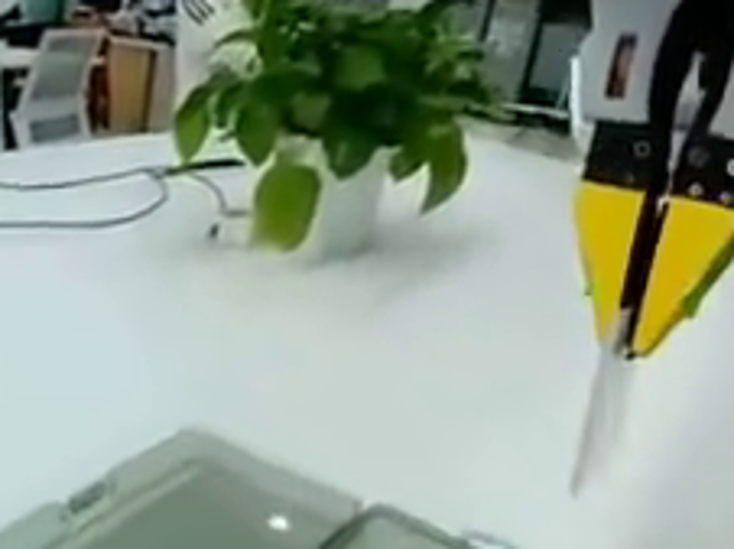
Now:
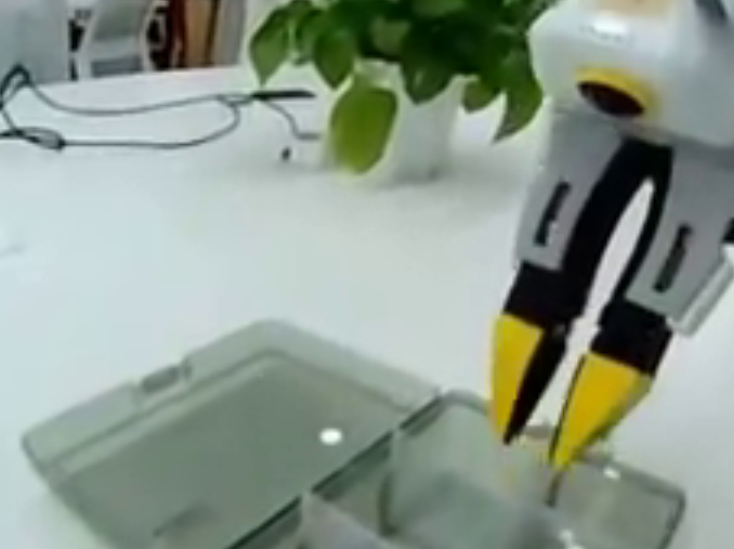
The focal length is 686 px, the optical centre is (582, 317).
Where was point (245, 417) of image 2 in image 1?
[169, 536]
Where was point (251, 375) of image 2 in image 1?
[176, 488]
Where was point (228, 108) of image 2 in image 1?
[157, 182]
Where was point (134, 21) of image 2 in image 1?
[71, 79]
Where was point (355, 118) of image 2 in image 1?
[278, 198]
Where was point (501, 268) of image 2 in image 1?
[429, 349]
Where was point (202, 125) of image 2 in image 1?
[131, 201]
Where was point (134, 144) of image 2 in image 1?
[64, 223]
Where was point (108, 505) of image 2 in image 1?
out of view
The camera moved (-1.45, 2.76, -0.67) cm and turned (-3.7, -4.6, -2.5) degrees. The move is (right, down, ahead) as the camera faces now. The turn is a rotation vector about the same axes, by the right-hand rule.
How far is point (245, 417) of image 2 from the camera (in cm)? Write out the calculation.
Match in image 1: (169, 536)
Lens distortion: too large to triangulate
Depth ≈ 28.0 cm
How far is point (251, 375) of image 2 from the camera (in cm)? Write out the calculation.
Match in image 1: (176, 488)
Lens distortion: too large to triangulate
Depth ≈ 30.9 cm
